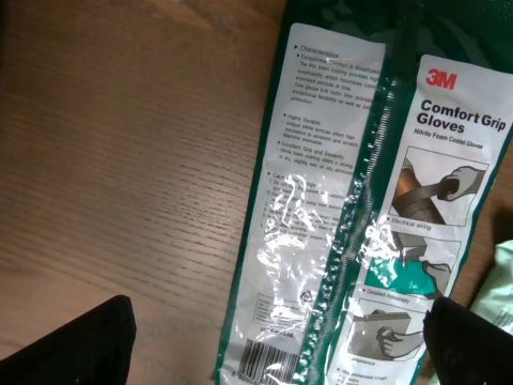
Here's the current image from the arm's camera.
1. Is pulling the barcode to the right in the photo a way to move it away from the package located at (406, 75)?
no
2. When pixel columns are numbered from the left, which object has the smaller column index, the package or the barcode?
the barcode
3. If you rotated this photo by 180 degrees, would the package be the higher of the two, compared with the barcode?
no
